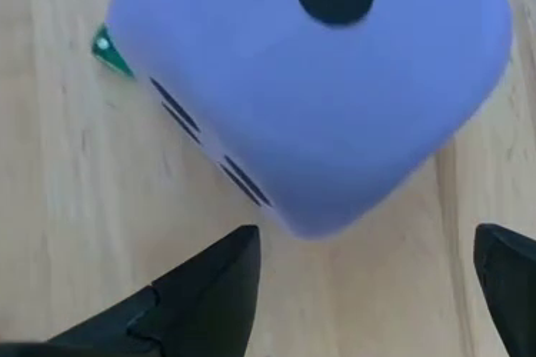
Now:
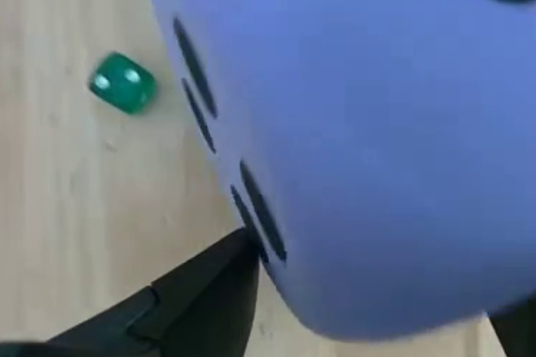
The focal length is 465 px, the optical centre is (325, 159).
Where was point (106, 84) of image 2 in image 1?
[106, 46]
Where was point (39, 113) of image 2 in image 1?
[49, 81]
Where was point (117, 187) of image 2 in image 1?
[123, 139]
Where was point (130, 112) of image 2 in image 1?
[126, 70]
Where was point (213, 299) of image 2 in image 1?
on the gripper
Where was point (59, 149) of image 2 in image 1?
[69, 110]
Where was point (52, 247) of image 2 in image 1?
[69, 196]
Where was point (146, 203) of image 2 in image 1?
[149, 151]
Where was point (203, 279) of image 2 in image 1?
on the gripper
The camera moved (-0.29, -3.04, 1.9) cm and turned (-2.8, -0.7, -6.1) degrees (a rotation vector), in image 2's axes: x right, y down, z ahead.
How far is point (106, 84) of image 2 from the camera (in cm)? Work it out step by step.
In image 1: (106, 46)
Lens distortion: small
Without the rotation = (106, 46) rotated by (2.8, 0.7, 6.1) degrees = (124, 0)
Disparity in y = 0 − 84 = -84 px
Pixels from centre = 0 − 159 = -159 px
Depth = (focal length × move down − pixels from centre × move ahead) ÷ disparity = (465 × (-3.04) − (-159) × 1.9) ÷ (-84) = (-1413.6 − (-302.1)) ÷ (-84) = -1111.5 ÷ (-84) = 13.2 cm
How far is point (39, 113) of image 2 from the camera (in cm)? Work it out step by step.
In image 1: (49, 81)
Lens distortion: small
Without the rotation = (49, 81) rotated by (2.8, 0.7, 6.1) degrees = (65, 29)
Disparity in y = 29 − 113 = -84 px
Pixels from centre = 29 − 159 = -130 px
Depth = (focal length × move down − pixels from centre × move ahead) ÷ disparity = (465 × (-3.04) − (-130) × 1.9) ÷ (-84) = (-1413.6 − (-247)) ÷ (-84) = -1166.6 ÷ (-84) = 13.9 cm
